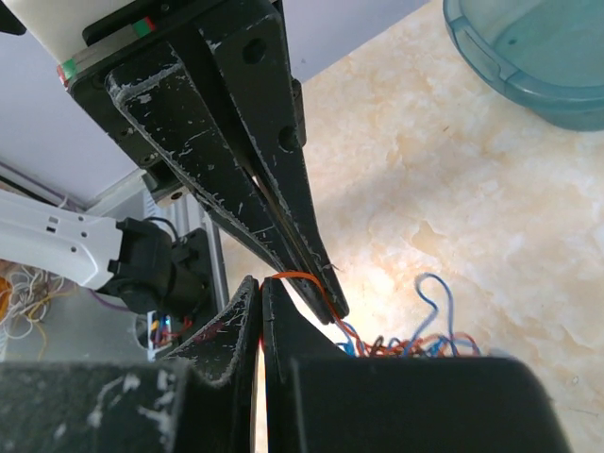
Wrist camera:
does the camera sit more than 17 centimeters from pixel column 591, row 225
Yes.
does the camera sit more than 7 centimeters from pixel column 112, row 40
Yes.
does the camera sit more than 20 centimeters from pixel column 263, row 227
No.
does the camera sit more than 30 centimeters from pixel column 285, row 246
No.
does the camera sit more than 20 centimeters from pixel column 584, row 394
Yes.
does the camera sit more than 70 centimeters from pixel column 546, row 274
No.
